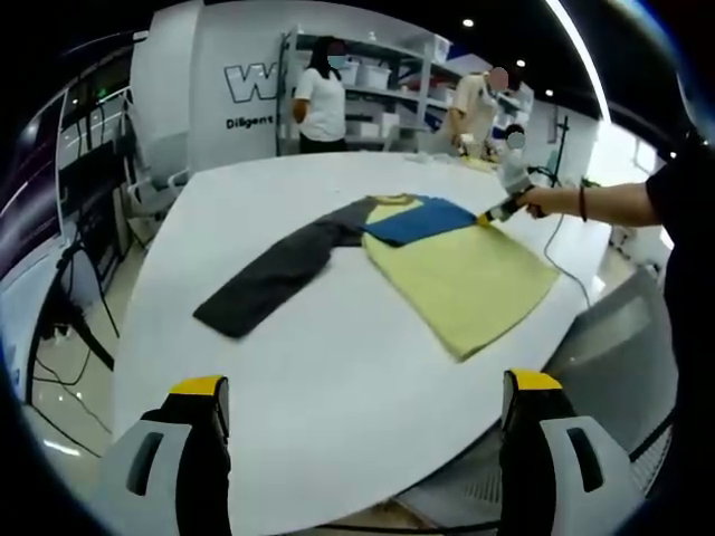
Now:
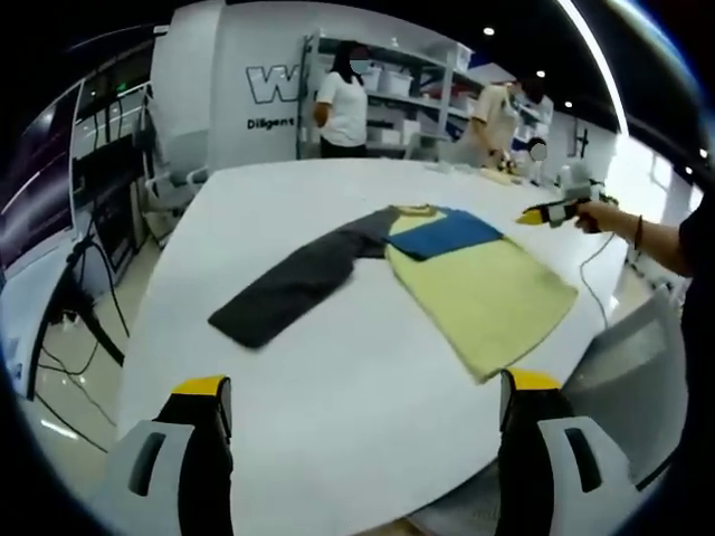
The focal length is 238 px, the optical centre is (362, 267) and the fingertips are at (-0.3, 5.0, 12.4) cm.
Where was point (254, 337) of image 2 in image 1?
[236, 327]
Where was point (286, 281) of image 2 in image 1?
[265, 275]
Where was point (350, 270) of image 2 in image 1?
[327, 259]
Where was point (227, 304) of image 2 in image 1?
[210, 298]
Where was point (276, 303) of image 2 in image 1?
[256, 294]
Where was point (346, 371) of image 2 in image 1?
[326, 355]
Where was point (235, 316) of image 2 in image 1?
[217, 309]
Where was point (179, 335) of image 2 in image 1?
[165, 332]
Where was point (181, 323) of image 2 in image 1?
[167, 320]
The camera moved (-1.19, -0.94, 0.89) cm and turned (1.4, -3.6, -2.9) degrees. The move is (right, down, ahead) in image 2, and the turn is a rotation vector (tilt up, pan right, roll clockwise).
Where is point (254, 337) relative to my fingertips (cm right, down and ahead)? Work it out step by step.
In image 1: (236, 327)
Lens distortion: large, but it has little effect on this depth
Corrected for the turn = (236, 327) rotated by (-1.4, 3.6, 2.9) degrees = (251, 325)
Parallax in y = 325 - 337 = -12 px
Pixels from centre = 325 - 267 = 58 px
Depth = (focal length * move down - pixels from centre * move ahead) / parallax = (238 * (-0.94) - 58 * 0.89) / (-12) = (-223.72 - 51.62) / (-12) = -275.34 / (-12) = 22.9 cm
Right of the camera: about -11.5 cm
Down from the camera: about 7.5 cm
Offset = (right, down, depth) - fingertips = (-11.5, 7.5, 22.9) - (-0.3, 5.0, 12.4) = (-11.2, 2.5, 10.5) cm
Is that point where the fingertips would close? no
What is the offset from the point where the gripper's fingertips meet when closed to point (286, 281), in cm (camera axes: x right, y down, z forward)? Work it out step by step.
In image 1: (265, 275)
Lens distortion: small
Corrected for the turn = (265, 275) rotated by (-1.4, 3.6, 2.9) degrees = (282, 276)
Parallax in y = 276 - 281 = -5 px, too small to triangulate
Estimated depth: about 31.8 cm
Right of the camera: about -10.5 cm
Down from the camera: about 2.0 cm
Offset = (right, down, depth) - fingertips = (-10.5, 2.0, 31.8) - (-0.3, 5.0, 12.4) = (-10.2, -3.0, 19.4) cm
Is that point where the fingertips would close? no
